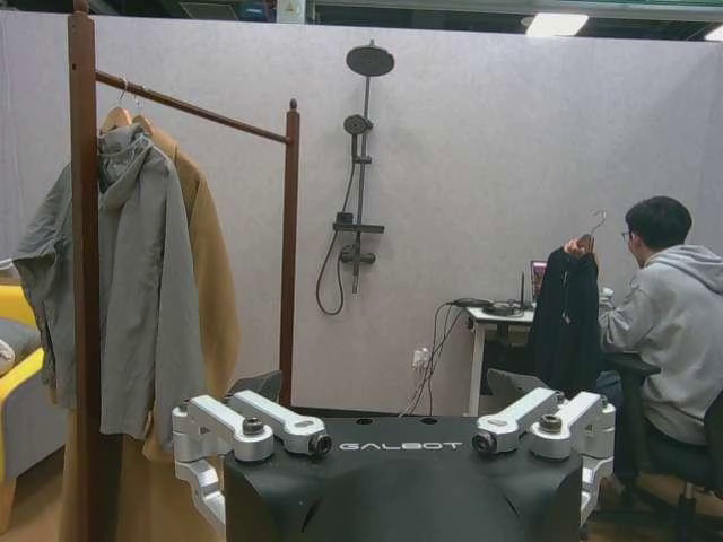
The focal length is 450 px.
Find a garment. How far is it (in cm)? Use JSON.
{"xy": [565, 322], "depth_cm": 153.6}
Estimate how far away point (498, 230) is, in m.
2.48
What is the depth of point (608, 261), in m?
2.47
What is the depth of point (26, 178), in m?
2.55
